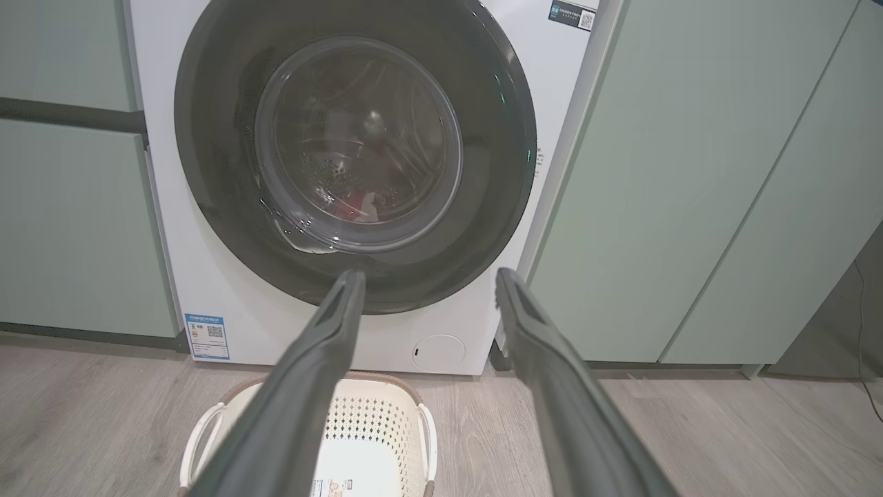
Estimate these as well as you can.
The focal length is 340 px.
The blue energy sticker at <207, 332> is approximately 74 mm in width.
